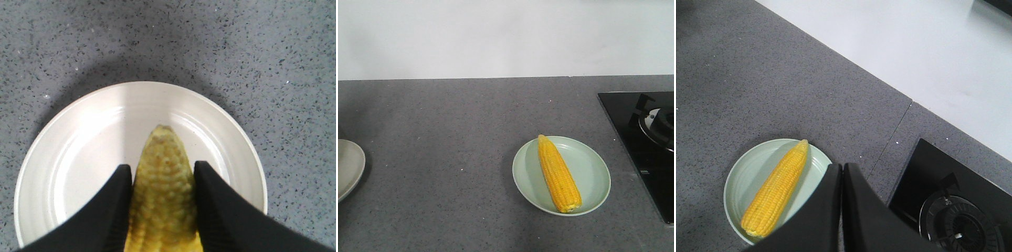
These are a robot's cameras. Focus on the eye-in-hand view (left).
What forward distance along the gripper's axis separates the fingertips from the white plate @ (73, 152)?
9.0 centimeters more.
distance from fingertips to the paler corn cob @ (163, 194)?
Around 2.3 centimeters to the paler corn cob @ (163, 194).
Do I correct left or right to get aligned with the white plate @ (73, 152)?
Pretty sure it's left.
